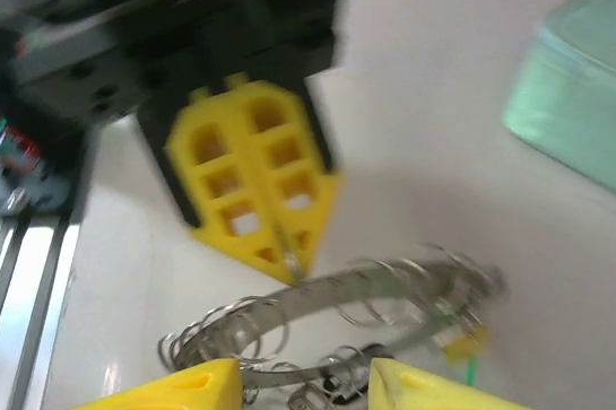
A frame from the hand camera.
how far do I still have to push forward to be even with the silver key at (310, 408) I'd say 11 centimetres.
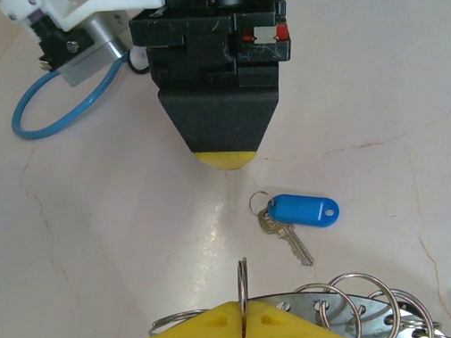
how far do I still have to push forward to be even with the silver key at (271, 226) I'd say 14 centimetres.
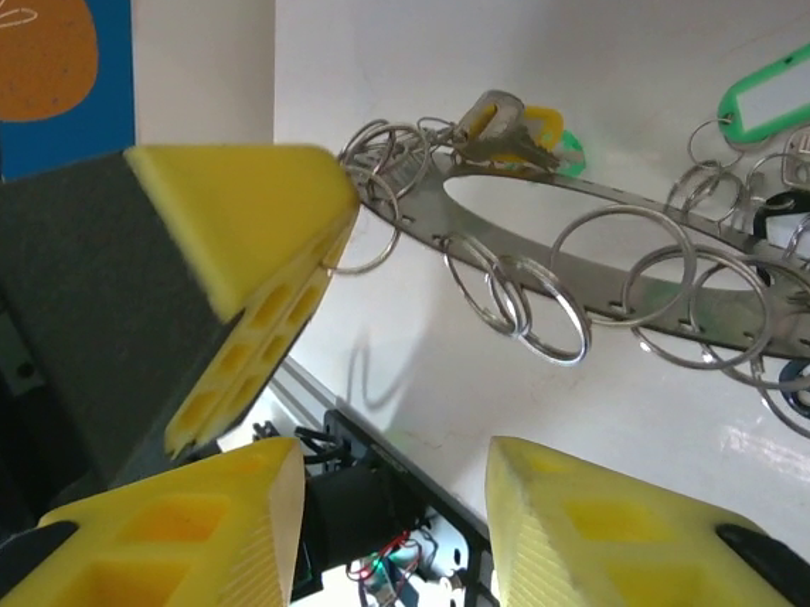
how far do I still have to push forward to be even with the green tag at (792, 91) I'd say 12 centimetres.
